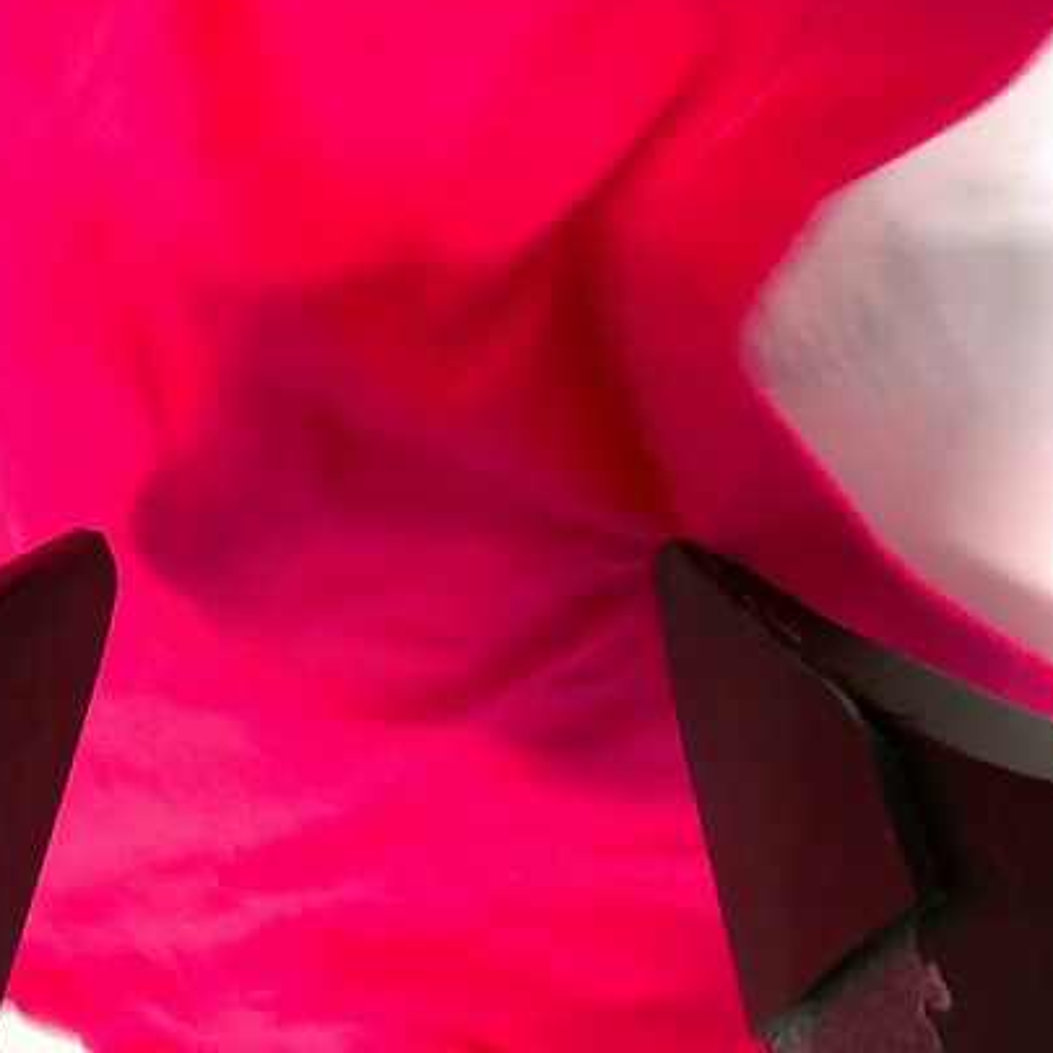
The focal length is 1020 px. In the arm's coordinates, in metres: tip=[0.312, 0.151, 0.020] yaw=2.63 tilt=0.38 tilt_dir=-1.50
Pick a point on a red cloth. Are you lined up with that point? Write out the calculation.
Red cloth: pixel (284, 196)
Where the gripper would land: (387, 549)
Offset right in the image ≈ -0.012 m
Offset up in the image ≈ 0.053 m
Image right, in the arm's axes = (cos(yaw), sin(yaw)) = (cos(2.63), sin(2.63)) = (-0.872, 0.490)
Image up, in the arm's axes = (-sin(yaw), cos(yaw)) = (-0.490, -0.872)
Move = offset right * image right + offset up * image up = -0.012 * (-0.872, 0.490) + 0.053 * (-0.490, -0.872) = (-0.016, -0.052) m
Goal = tip + move = (0.312, 0.151) + (-0.016, -0.052) = (0.296, 0.099) m
Length of the move = sqrt((-0.016)^2 + (-0.052)^2) = 0.054 m
Lined up (within 0.02 m)? 0.054 >= 0.02, so no
